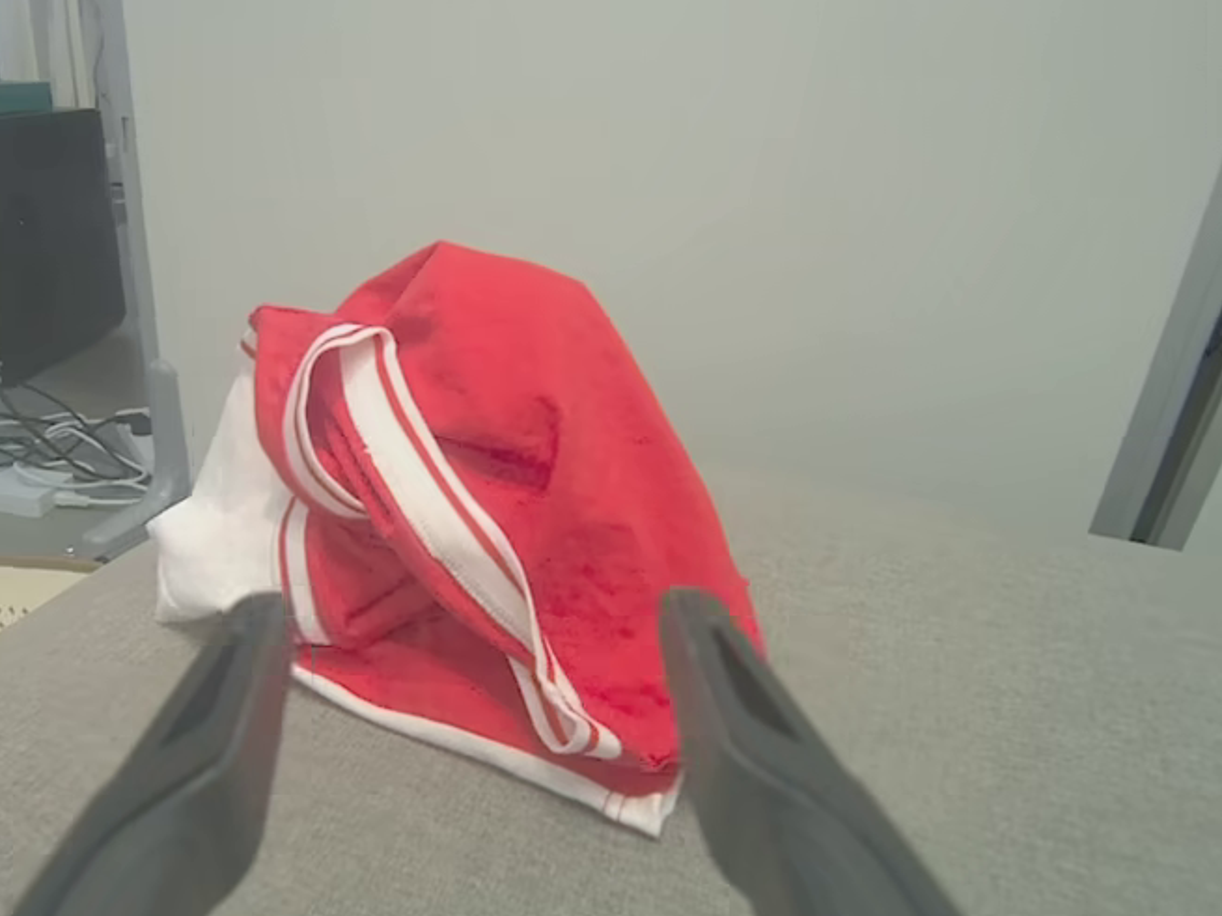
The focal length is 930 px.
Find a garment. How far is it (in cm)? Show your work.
Pixel: (491, 493)
Edge pixels: (389, 731), (592, 297)
Size in pixels = √((592 - 389)² + (731 - 297)²) = 479 px
Actual size ≈ 15.8 cm
Distance = focal length × actual size / size in pixels = 930 × 15.8 / 479 = 30.7 cm
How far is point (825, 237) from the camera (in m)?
0.717
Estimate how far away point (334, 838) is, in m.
0.260
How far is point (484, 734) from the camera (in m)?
0.283
